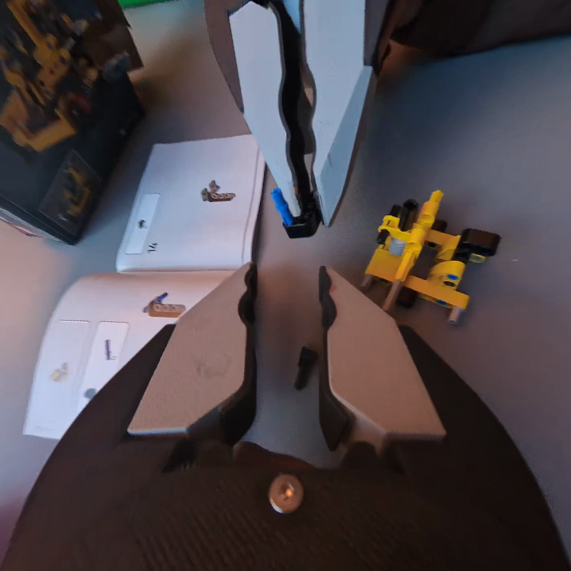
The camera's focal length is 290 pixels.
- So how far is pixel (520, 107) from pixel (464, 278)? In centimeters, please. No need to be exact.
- 13 centimeters
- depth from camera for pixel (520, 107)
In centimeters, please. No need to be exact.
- 20 centimeters
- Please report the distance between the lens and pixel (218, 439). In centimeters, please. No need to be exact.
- 7 centimeters
